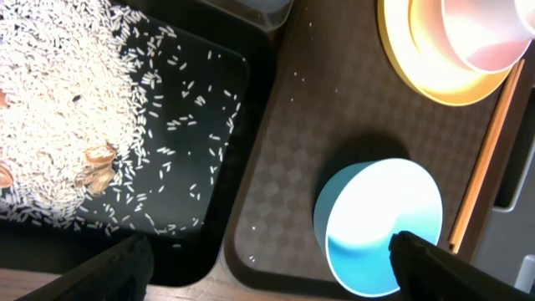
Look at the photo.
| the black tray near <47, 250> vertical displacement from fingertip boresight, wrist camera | Down by 2.8 inches. |
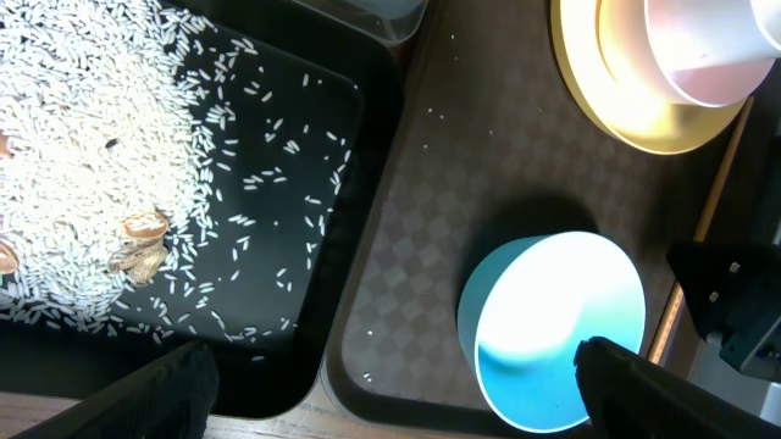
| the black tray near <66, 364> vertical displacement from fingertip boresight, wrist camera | Down by 2.7 inches. |
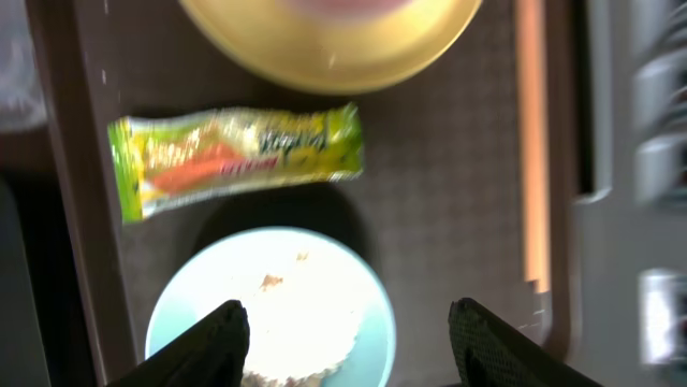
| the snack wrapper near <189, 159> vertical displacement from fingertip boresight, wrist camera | Up by 0.2 inches. |
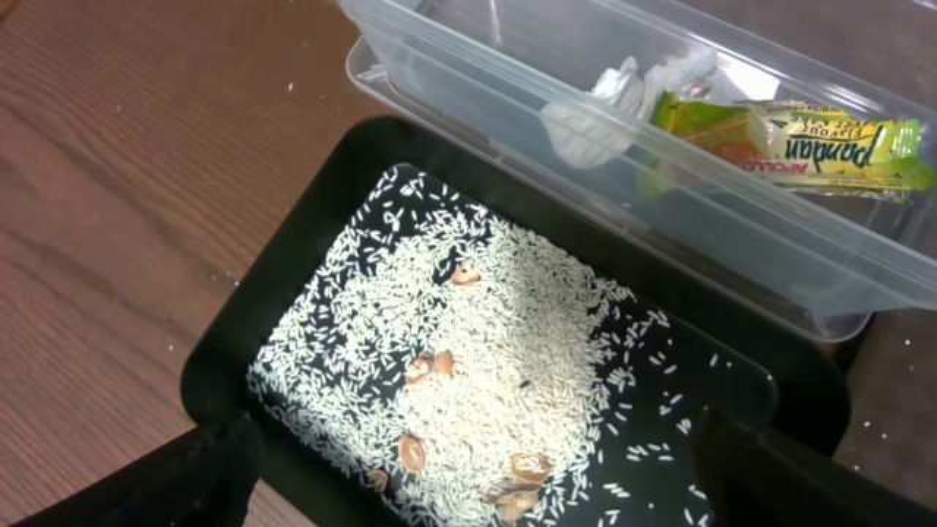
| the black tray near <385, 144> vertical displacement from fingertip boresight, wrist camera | Up by 0.5 inches. |
